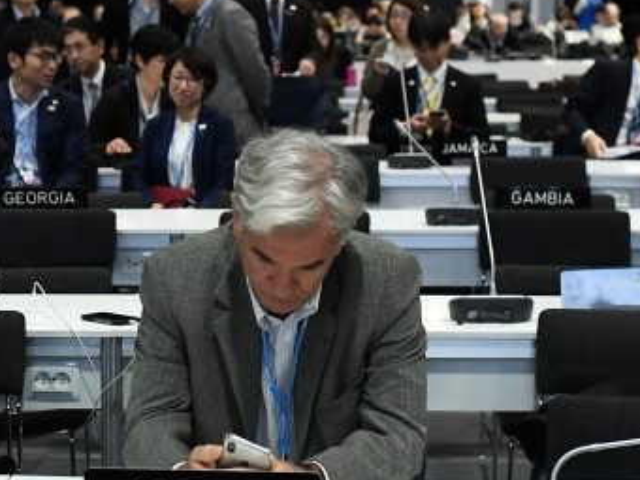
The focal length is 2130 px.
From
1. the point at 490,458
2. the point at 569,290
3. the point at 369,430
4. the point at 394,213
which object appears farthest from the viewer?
the point at 394,213

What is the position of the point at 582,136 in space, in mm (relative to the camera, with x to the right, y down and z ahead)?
(1124, -443, 9157)

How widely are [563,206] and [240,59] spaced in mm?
2191

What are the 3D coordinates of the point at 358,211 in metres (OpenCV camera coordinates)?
(0.05, -0.04, 3.04)

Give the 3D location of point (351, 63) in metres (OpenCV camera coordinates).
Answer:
(0.24, -1.35, 16.33)

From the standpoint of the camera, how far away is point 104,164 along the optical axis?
853cm

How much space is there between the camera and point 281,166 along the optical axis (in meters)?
3.00

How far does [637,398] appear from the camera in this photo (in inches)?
150

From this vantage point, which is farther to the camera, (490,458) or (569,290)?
(490,458)

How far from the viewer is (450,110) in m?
9.06

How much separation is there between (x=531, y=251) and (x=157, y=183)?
1.83 m

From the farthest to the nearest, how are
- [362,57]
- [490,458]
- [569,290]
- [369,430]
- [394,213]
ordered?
[362,57]
[394,213]
[490,458]
[569,290]
[369,430]

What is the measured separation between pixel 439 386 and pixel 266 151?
1776 mm

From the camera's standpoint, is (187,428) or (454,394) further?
(454,394)

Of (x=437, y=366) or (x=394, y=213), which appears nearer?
(x=437, y=366)

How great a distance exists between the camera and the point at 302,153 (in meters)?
3.02

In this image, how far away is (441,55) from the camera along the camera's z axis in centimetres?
902

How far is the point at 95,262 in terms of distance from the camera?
6055 millimetres

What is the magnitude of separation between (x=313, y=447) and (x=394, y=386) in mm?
156

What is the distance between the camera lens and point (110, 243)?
606cm

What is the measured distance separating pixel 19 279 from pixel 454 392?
1.24m

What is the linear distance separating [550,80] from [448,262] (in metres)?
11.1

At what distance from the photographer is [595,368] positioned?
4449 millimetres
